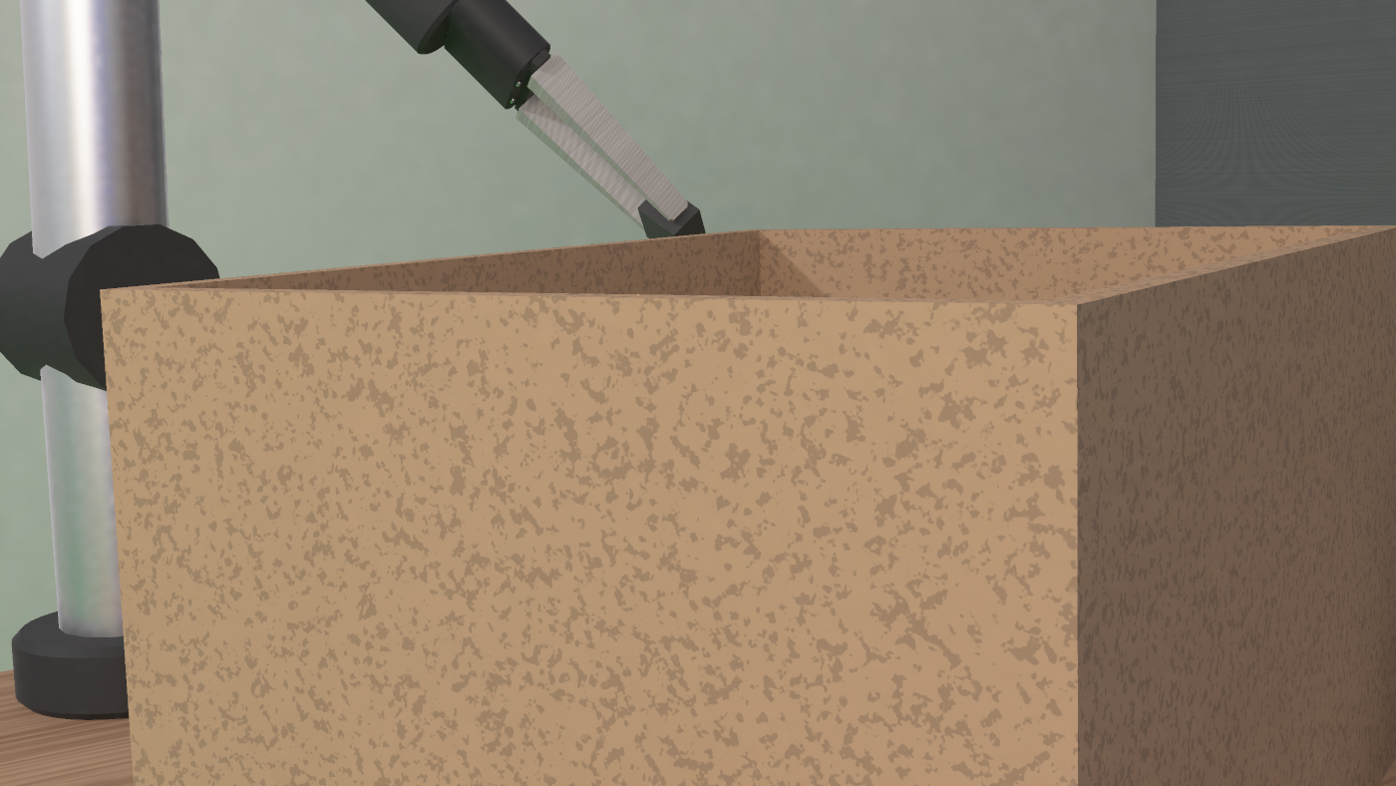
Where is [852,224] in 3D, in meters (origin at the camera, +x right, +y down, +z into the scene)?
(0.337, -0.368, 4.007)

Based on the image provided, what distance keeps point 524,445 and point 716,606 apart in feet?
0.22

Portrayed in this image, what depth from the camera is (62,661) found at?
2.813ft

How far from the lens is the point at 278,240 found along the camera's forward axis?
10.899 ft

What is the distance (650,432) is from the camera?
0.45m

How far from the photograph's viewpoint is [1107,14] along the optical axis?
435.2 centimetres

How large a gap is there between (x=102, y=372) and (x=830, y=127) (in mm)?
3208

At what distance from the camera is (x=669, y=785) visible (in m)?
0.46

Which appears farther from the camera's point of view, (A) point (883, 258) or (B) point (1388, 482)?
(A) point (883, 258)

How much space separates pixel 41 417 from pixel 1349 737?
2.81m

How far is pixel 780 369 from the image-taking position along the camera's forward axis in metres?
0.43

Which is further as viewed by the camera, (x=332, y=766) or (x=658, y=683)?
(x=332, y=766)

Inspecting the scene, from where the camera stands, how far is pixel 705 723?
452 millimetres

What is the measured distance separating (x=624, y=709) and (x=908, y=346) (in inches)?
4.87

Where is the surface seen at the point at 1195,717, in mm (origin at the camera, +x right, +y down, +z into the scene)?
(132, 86, 486)

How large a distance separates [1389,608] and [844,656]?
0.39m

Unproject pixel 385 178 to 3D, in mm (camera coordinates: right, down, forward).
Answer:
(-584, -401, 3420)

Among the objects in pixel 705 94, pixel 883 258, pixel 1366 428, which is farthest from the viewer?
pixel 705 94

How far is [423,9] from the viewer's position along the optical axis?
3.608ft

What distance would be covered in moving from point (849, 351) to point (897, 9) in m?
3.72

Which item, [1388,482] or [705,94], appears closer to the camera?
[1388,482]

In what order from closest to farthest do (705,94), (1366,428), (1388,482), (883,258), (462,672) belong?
1. (462,672)
2. (1366,428)
3. (1388,482)
4. (883,258)
5. (705,94)

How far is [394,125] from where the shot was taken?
3420 mm
